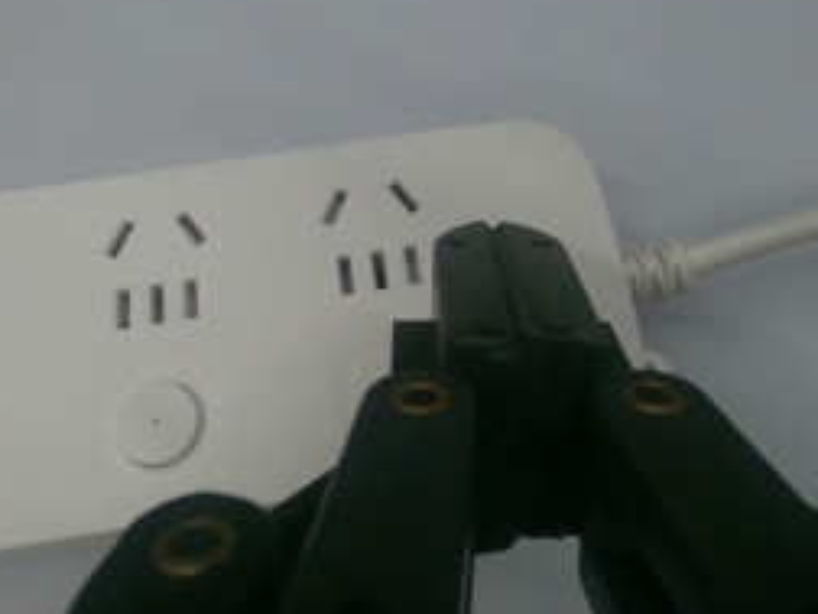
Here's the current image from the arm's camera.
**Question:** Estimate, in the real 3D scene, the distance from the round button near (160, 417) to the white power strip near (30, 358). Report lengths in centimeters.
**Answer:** ~2.7cm

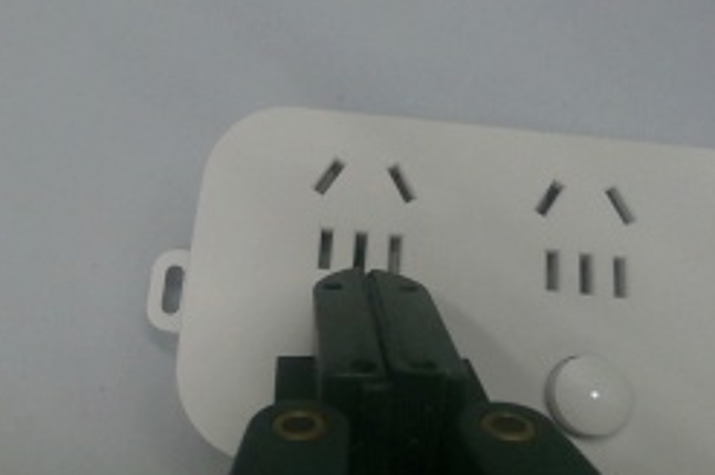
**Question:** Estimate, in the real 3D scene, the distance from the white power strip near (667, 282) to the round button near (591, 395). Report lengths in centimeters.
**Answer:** ~2.7cm

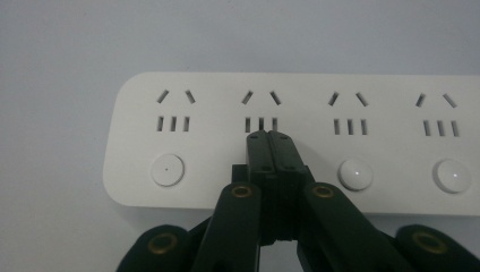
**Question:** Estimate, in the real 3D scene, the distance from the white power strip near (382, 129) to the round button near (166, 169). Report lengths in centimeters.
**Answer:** ~10.1cm

